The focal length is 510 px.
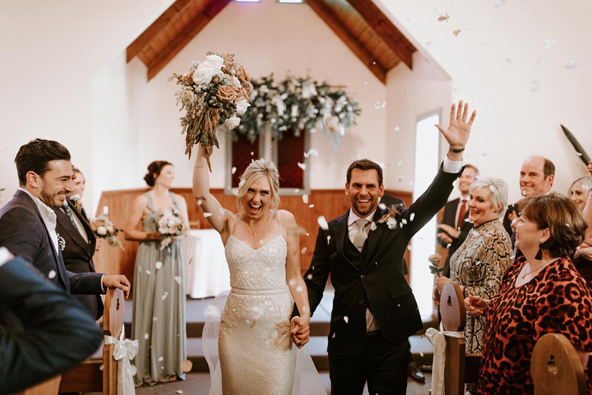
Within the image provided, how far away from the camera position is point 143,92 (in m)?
8.03

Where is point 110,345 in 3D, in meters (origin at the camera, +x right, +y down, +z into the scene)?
(-0.73, 0.58, 2.01)

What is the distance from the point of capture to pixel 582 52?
4727 mm

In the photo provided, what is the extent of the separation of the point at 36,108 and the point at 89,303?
248cm

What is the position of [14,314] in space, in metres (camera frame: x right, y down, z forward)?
(-0.59, 0.24, 1.06)

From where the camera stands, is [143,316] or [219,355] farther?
[143,316]

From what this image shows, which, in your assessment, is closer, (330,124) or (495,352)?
(495,352)

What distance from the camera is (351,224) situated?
271cm

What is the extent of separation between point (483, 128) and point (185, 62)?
5143 millimetres

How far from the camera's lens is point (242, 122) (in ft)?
24.9

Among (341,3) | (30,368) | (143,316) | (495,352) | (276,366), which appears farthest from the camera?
(341,3)

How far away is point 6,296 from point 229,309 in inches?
60.9

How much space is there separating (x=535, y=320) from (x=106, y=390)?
65.8 inches

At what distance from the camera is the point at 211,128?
2326 mm

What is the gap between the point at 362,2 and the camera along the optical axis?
6.41 metres

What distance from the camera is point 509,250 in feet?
9.74

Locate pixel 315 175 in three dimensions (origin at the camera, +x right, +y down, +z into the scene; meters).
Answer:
(0.33, -0.37, 8.56)

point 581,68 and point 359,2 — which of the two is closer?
point 581,68

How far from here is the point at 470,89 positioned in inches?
189

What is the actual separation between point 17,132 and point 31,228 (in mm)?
2970

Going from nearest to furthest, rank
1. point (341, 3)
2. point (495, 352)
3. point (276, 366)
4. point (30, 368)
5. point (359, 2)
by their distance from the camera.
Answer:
1. point (30, 368)
2. point (495, 352)
3. point (276, 366)
4. point (359, 2)
5. point (341, 3)

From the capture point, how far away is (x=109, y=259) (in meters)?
5.89

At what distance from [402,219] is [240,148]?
235 inches
